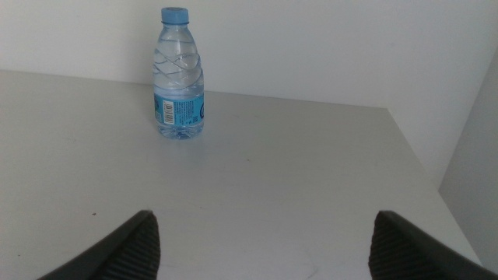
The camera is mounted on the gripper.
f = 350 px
Question: how much to nudge the hand left or right for the bottle
No need to be exact.
Answer: 10 centimeters to the left.

Question: How far ahead of the fingertips, along the gripper's axis, is the bottle? No need to be exact.
Answer: Roughly 35 centimeters.

